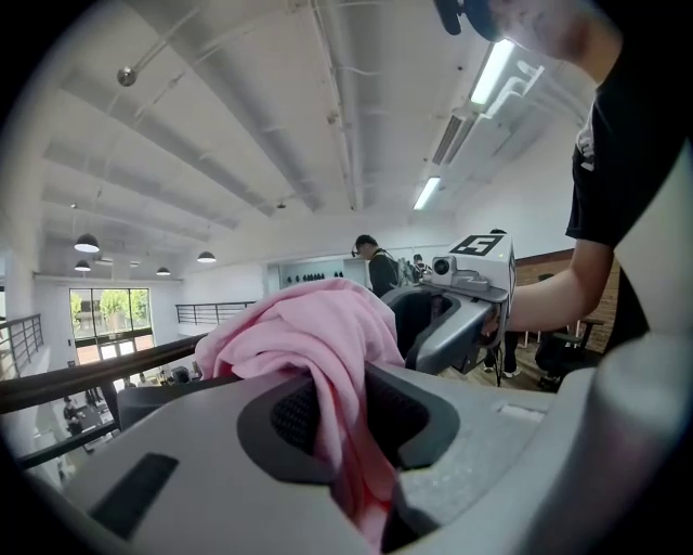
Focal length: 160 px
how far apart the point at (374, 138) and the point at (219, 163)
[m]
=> 2.85
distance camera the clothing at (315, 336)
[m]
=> 0.08
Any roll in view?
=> Nope.
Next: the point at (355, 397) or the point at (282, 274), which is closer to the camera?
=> point at (355, 397)
